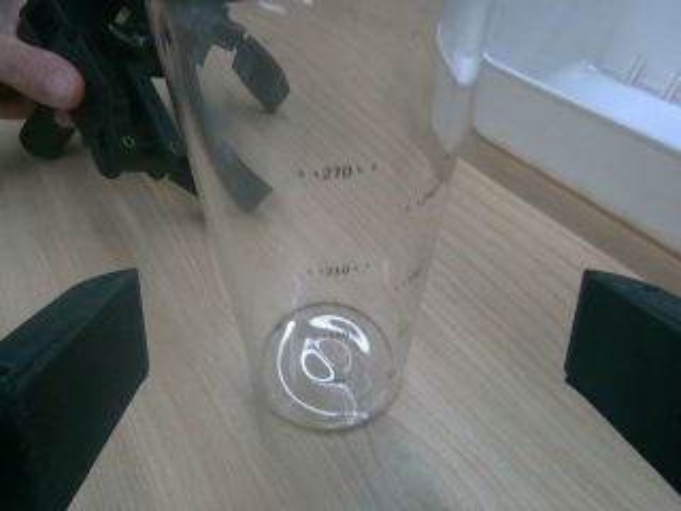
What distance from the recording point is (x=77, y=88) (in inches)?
7.10

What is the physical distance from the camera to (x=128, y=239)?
0.737ft

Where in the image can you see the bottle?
(322,213)

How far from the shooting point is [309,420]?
15.8cm

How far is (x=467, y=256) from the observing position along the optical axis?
0.718ft

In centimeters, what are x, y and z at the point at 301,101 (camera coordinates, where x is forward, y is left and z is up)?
(7.5, 0.7, 2.5)

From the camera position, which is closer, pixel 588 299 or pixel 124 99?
pixel 588 299

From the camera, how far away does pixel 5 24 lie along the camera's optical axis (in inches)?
7.51

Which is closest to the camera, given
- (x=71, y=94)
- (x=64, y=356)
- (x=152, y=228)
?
(x=64, y=356)

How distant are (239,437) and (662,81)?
0.325 meters

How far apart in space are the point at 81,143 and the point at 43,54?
10.7 cm

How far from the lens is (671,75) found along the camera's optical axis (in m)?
0.296

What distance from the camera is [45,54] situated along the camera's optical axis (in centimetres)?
18.0

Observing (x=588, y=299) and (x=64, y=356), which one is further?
(x=588, y=299)

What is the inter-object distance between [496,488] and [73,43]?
0.229m

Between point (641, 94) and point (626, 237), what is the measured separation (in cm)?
13.6

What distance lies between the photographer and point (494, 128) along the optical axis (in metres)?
0.257

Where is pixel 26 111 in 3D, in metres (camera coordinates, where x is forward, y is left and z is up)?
(0.231, 0.165, 0.075)
